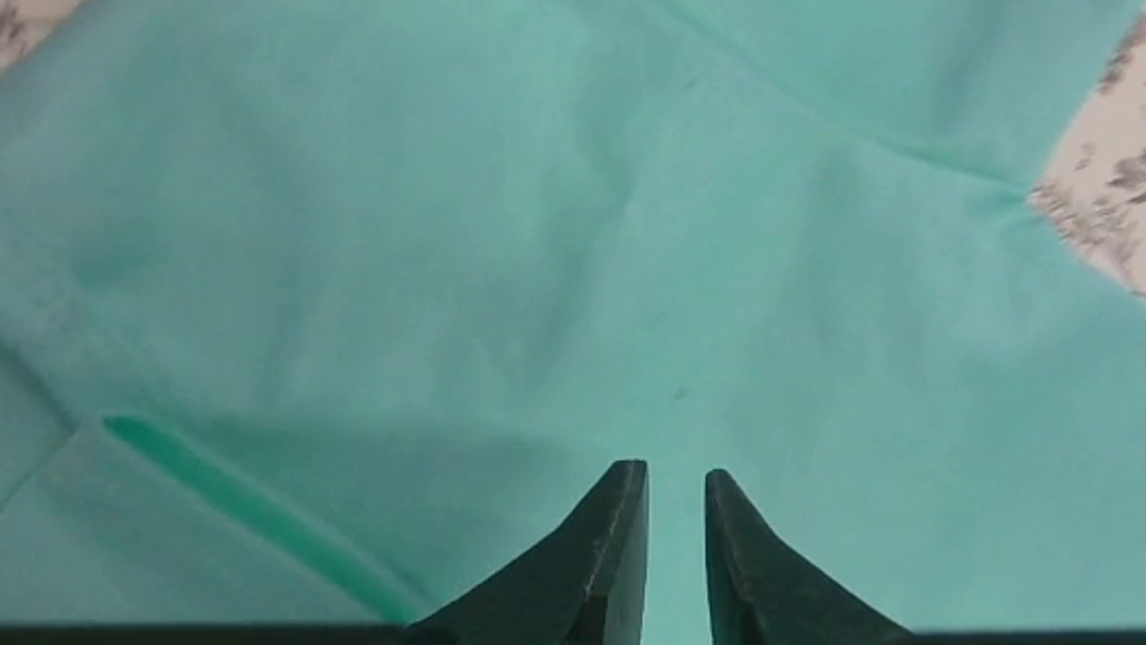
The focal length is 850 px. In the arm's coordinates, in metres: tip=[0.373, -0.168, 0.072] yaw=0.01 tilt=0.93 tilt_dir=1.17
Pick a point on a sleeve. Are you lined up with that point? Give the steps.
Sleeve: at (869, 7)
Going straight down, the gripper lands at: (564, 451)
Gap right in the image ≈ 0.082 m
Gap up in the image ≈ 0.112 m
Image right, in the arm's axes = (cos(yaw), sin(yaw)) = (cos(0.01), sin(0.01)) = (1.000, 0.010)
Image up, in the arm's axes = (-sin(yaw), cos(yaw)) = (-0.010, 1.000)
Move = gap right · image right + gap up · image up = 0.082 · (1.000, 0.010) + 0.112 · (-0.010, 1.000) = (0.081, 0.113) m
New position = tip + move = (0.373, -0.168) + (0.081, 0.113) = (0.454, -0.055) m
Length of the move = √(0.081² + 0.113²) = 0.139 m
Lined up (within 0.02 m)? 0.139 ≥ 0.02, so no
